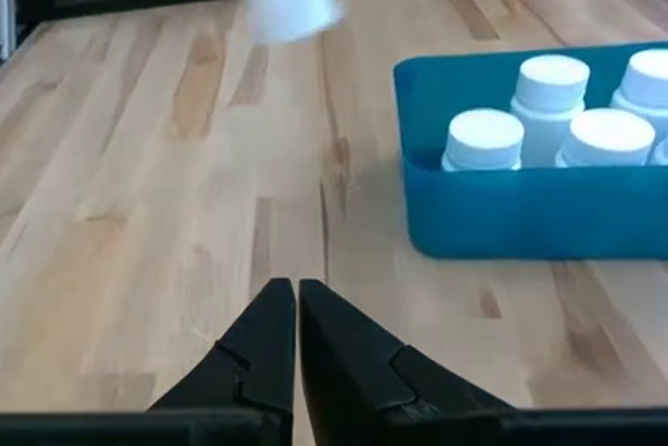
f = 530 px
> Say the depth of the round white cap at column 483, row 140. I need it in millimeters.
From the lens, the round white cap at column 483, row 140 is about 263 mm away.
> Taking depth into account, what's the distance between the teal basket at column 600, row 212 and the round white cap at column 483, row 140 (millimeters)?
The vector from the teal basket at column 600, row 212 to the round white cap at column 483, row 140 has a length of 68 mm.
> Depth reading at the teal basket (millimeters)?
The camera is separated from the teal basket by 260 mm.
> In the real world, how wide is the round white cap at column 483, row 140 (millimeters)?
The round white cap at column 483, row 140 measures 35 mm across.
